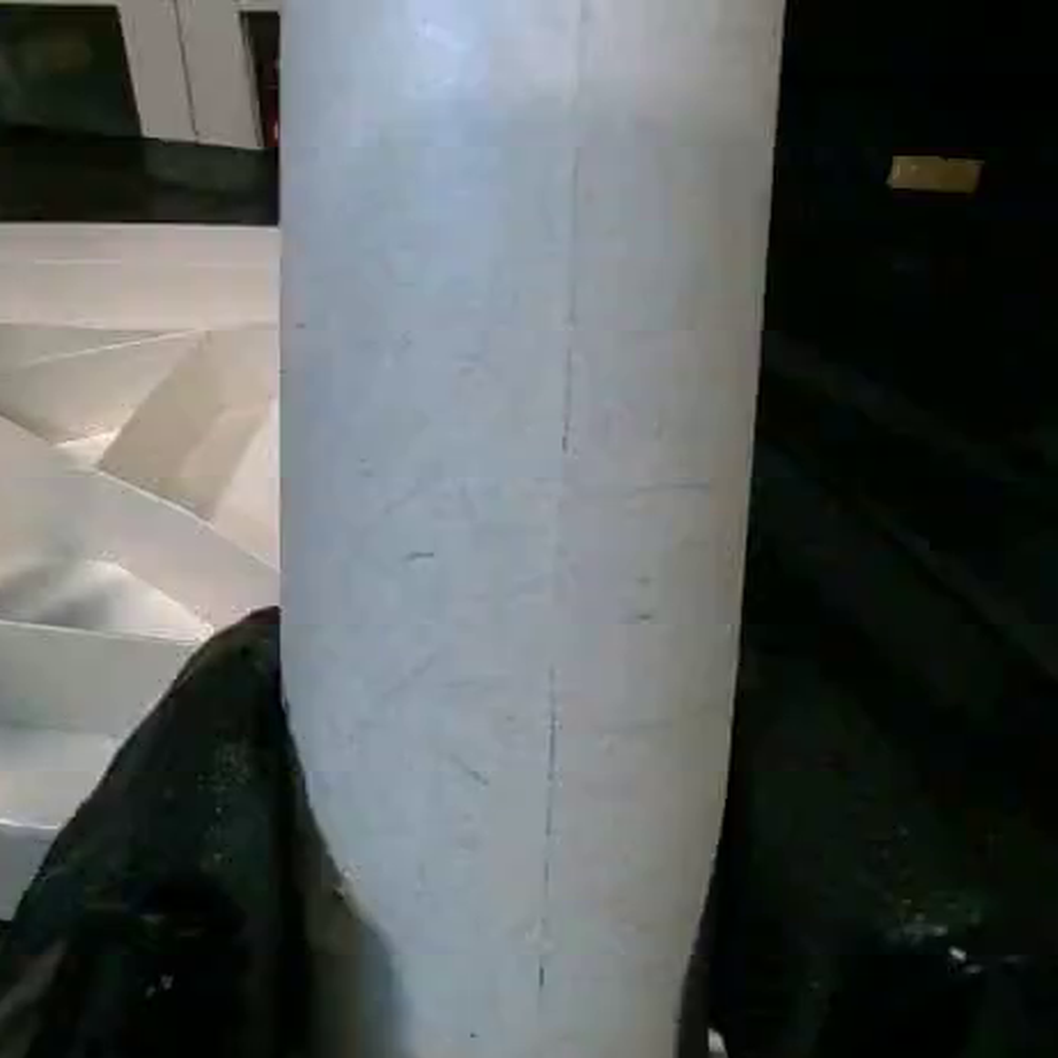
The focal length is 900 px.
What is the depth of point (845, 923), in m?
0.061
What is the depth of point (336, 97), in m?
0.064
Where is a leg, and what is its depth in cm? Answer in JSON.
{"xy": [519, 529], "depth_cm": 6.3}
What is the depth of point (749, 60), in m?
0.062
